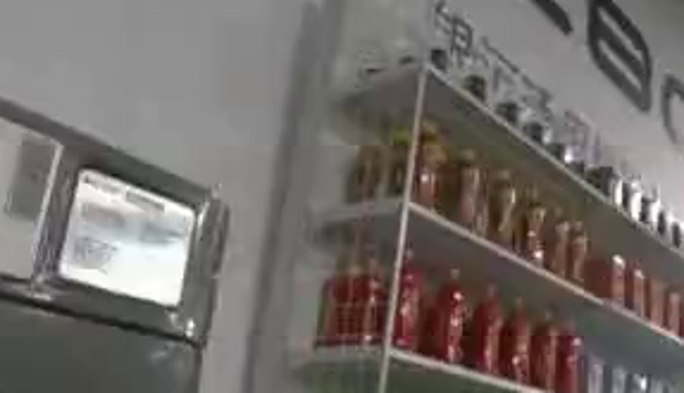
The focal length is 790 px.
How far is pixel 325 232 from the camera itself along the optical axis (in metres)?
1.800

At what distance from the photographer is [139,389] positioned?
62.3cm

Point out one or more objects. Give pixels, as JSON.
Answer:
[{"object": "bottle shelf", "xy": [489, 329]}]

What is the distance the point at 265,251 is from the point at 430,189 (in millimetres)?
386

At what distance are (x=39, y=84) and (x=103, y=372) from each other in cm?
100.8

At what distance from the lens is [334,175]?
6.181ft

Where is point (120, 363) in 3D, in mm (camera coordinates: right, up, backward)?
(-160, -124, -616)

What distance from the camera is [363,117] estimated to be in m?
1.926

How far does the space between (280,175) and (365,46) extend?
0.400 m

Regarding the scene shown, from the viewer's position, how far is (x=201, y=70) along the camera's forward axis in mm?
1754

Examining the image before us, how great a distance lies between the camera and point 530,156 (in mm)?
2048

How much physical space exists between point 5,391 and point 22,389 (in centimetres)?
1.0

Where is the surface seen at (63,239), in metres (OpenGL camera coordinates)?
(-0.191, -0.032, -0.600)

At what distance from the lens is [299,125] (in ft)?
6.340

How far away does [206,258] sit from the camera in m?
0.686
